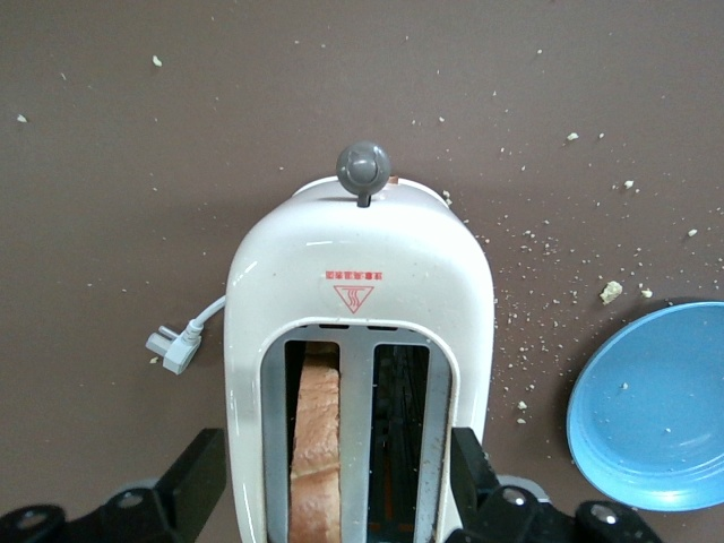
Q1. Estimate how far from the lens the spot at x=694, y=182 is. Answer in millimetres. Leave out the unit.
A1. 329

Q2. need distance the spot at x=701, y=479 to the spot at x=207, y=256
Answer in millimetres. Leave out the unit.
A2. 471

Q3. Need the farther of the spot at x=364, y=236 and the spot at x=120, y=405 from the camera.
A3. spot at x=120, y=405

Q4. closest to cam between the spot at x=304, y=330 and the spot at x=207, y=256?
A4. spot at x=304, y=330

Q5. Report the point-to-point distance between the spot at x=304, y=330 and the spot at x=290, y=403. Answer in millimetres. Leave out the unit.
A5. 43

